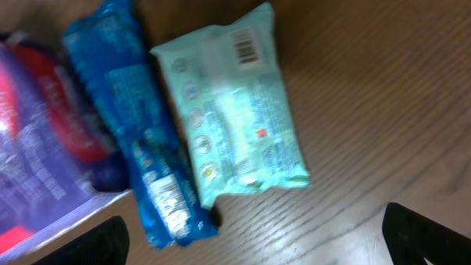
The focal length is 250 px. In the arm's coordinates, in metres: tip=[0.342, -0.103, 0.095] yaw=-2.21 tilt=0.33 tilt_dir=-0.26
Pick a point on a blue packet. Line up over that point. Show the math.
Blue packet: pixel (103, 38)
Spot straight below the gripper: (262, 176)
Gap right in the image ≈ -0.110 m
Gap up in the image ≈ 0.093 m
Image right, in the arm's axes = (cos(yaw), sin(yaw)) = (cos(-2.21), sin(-2.21)) = (-0.597, -0.803)
Image up, in the arm's axes = (-sin(yaw), cos(yaw)) = (0.803, -0.597)
Move = gap right × image right + gap up × image up = -0.110 × (-0.597, -0.803) + 0.093 × (0.803, -0.597) = (0.140, 0.033) m
Goal = tip + move = (0.342, -0.103) + (0.140, 0.033) = (0.482, -0.070) m
Length of the move = √(0.140² + 0.033²) = 0.144 m
Lined up to begin with (within 0.02 m)? 0.144 ≥ 0.02, so no
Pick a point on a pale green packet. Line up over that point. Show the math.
Pale green packet: pixel (217, 62)
Spot straight below the gripper: (262, 176)
Gap right in the image ≈ -0.030 m
Gap up in the image ≈ 0.076 m
Image right, in the arm's axes = (cos(yaw), sin(yaw)) = (cos(-2.21), sin(-2.21)) = (-0.597, -0.803)
Image up, in the arm's axes = (-sin(yaw), cos(yaw)) = (0.803, -0.597)
Move = gap right × image right + gap up × image up = -0.030 × (-0.597, -0.803) + 0.076 × (0.803, -0.597) = (0.079, -0.021) m
Goal = tip + move = (0.342, -0.103) + (0.079, -0.021) = (0.421, -0.124) m
Length of the move = √(0.079² + (-0.021)²) = 0.082 m
Lined up to begin with (within 0.02 m)? 0.082 ≥ 0.02, so no
